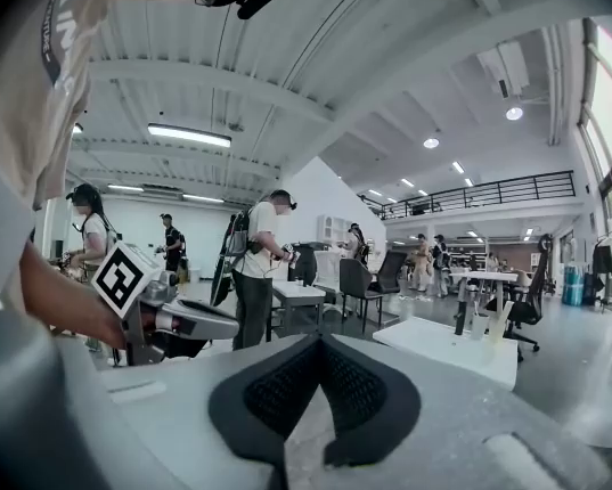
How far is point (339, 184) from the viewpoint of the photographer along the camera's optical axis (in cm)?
459.2

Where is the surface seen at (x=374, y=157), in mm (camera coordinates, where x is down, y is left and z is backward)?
(-3972, -3020, -7003)

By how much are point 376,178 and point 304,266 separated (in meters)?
6.579

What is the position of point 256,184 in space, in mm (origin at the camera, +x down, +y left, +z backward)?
(-1572, 1274, -4308)

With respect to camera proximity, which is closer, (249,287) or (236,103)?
(249,287)

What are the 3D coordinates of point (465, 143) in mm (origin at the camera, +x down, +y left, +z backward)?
(-3697, -5508, -4150)

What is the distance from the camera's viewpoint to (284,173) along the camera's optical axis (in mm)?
3148

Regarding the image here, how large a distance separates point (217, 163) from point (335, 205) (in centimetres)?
293.7

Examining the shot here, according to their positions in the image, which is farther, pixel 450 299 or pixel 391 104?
pixel 391 104

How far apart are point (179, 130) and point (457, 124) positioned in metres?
7.416

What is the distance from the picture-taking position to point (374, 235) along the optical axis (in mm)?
5196

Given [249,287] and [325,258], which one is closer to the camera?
[249,287]

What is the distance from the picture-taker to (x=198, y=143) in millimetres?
2500

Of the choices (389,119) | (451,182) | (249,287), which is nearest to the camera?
(249,287)

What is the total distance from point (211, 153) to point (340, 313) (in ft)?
11.563

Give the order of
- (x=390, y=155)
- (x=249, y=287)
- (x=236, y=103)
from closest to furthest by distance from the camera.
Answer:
(x=249, y=287) < (x=236, y=103) < (x=390, y=155)

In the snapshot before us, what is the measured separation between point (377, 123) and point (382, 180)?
8.537 ft

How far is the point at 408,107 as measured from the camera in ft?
13.280

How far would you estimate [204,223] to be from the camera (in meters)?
5.080

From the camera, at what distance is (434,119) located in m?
4.100

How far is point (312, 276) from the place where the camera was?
8.637 ft

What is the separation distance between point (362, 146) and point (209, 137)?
6479 millimetres

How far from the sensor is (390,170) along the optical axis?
6.815 m
